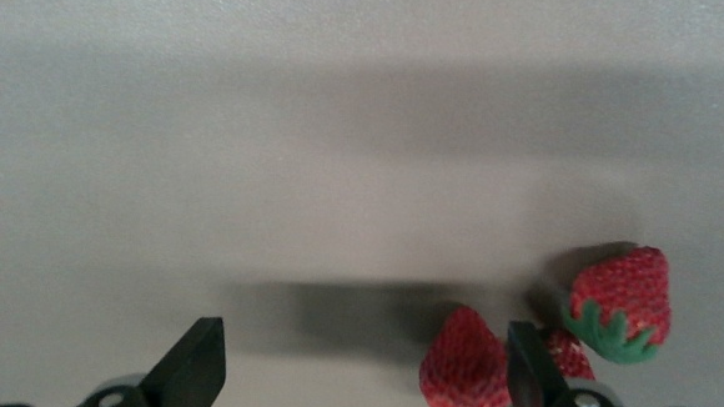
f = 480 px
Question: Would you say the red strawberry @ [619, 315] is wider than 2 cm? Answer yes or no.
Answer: yes

